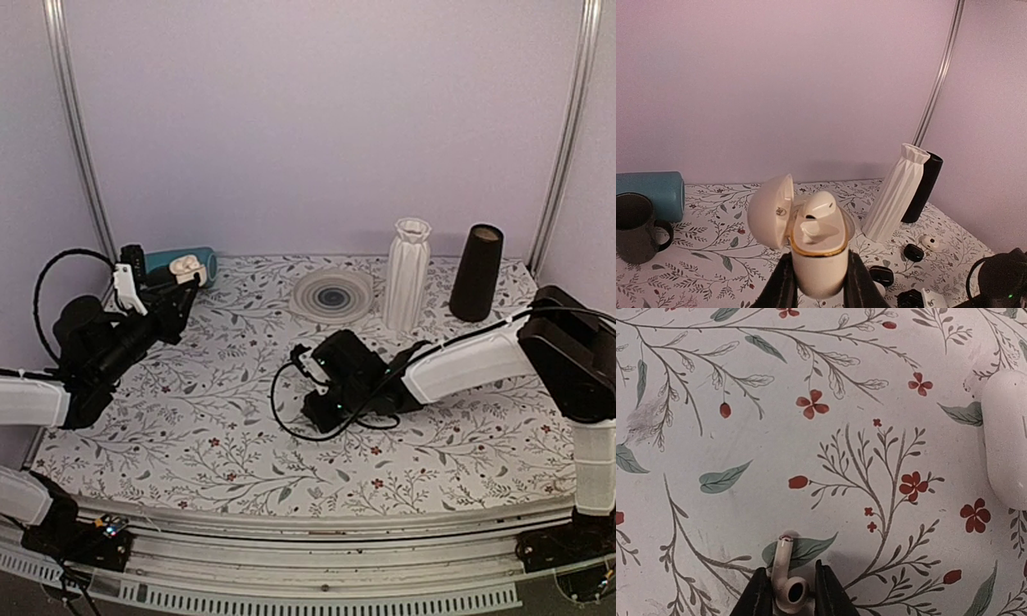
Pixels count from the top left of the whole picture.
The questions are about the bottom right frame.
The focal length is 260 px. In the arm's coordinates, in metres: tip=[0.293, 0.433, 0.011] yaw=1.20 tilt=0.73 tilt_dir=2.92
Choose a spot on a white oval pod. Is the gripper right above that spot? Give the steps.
White oval pod: at (1006, 436)
Where the gripper would land: (792, 576)
Offset right in the picture ~ 0.094 m
Offset up in the picture ~ 0.049 m
Picture right, in the arm's axes = (cos(yaw), sin(yaw)) = (cos(1.20), sin(1.20)) = (0.362, 0.932)
Picture up, in the arm's axes = (-sin(yaw), cos(yaw)) = (-0.932, 0.362)
Move = offset right * picture right + offset up * picture up = 0.094 * (0.362, 0.932) + 0.049 * (-0.932, 0.362) = (-0.012, 0.105) m
Target = tip + move = (0.293, 0.433) + (-0.012, 0.105) = (0.281, 0.538) m
Distance to move = sqrt((-0.012)**2 + 0.105**2) = 0.106 m
Lined up (within 0.02 m)? 0.106 >= 0.02, so no
